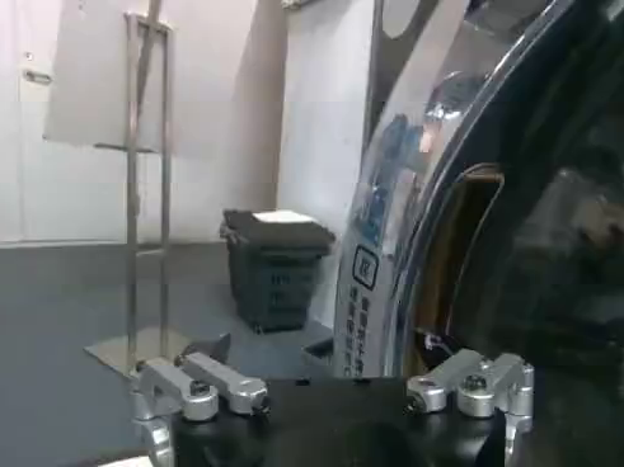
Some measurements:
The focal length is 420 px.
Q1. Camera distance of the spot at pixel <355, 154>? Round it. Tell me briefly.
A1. 5 feet, roughly.

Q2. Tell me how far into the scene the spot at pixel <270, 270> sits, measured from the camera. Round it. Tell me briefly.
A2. Roughly 5 feet.

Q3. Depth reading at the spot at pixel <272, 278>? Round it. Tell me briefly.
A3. Roughly 6 feet from the viewpoint.

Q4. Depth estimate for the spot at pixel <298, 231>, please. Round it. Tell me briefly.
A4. 5 feet, roughly.

